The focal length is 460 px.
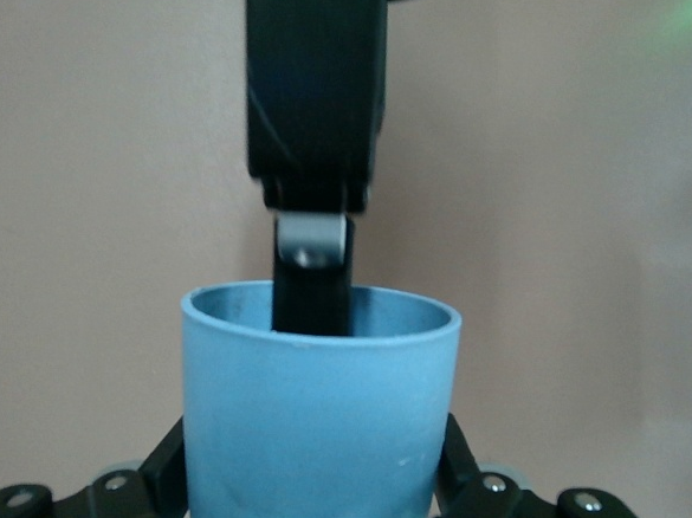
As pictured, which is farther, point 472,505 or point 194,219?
point 194,219

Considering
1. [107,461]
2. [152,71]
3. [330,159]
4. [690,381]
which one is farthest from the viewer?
[690,381]

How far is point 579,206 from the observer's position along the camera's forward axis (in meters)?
0.487

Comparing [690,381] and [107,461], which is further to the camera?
[690,381]

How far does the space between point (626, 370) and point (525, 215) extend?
0.193m

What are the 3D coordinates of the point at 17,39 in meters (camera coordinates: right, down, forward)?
(-0.306, -0.204, 0.430)

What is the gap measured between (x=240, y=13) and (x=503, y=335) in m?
0.416

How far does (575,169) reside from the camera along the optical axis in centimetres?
49.2

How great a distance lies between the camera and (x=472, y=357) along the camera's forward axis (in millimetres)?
450

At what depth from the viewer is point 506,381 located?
45.2 cm

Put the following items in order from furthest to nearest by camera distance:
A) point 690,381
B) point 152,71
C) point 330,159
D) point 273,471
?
point 690,381 > point 152,71 > point 330,159 > point 273,471

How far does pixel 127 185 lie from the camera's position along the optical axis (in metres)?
0.427

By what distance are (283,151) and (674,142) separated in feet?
1.804

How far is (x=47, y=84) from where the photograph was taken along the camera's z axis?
1.407ft

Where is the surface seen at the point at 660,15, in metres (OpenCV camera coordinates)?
(0.361, -0.279, 0.531)

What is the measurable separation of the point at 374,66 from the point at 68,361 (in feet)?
1.304

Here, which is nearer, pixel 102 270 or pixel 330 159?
pixel 330 159

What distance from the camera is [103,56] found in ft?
1.442

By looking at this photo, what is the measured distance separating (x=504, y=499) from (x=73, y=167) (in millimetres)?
452

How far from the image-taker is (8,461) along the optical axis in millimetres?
382

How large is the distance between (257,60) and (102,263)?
0.353m

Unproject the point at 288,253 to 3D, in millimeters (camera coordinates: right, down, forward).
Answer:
(-18, -2, 144)

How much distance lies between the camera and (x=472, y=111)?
483 millimetres
